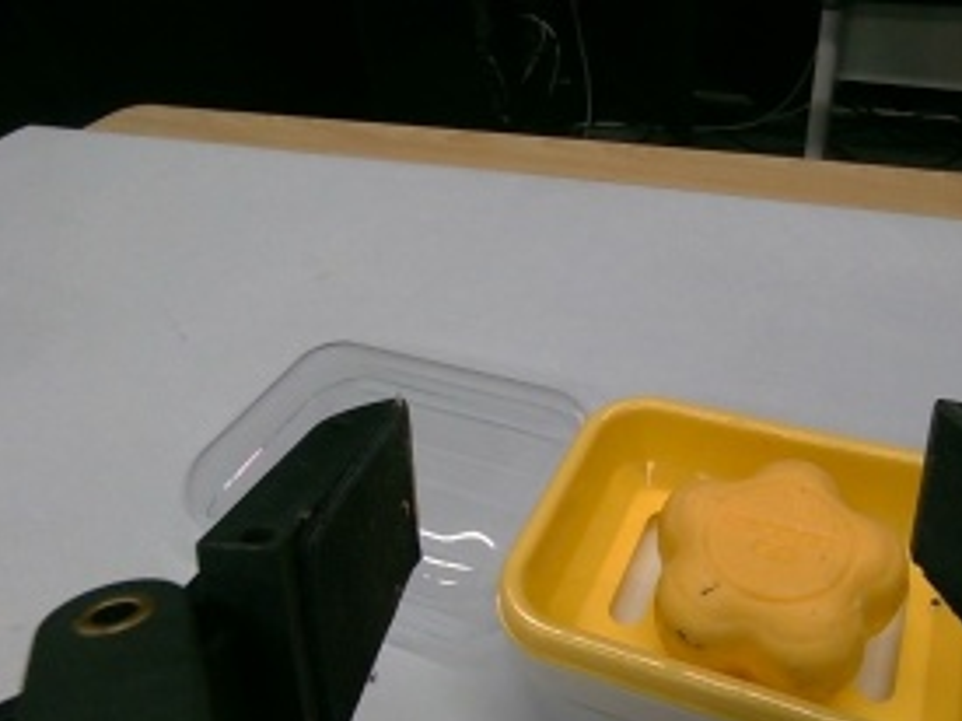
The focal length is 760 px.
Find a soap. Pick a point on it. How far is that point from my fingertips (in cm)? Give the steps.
Where the fingertips would meet: pixel (660, 463), depth ≈ 11.2 cm
Soap: pixel (781, 572), depth ≈ 18.3 cm
Ahead = object depth − fingertip depth = 18.3 − 11.2 = 7.1 cm
Right of the fingertips ≈ 3.5 cm
Down from the fingertips ≈ 3.0 cm
Straight-line distance = √(ahead² + right² + down²) = √(7.1² + 3.5² + 3.0²) = 8.5 cm
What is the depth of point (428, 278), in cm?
37.3
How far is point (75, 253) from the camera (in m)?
0.42
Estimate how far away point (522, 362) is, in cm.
32.1
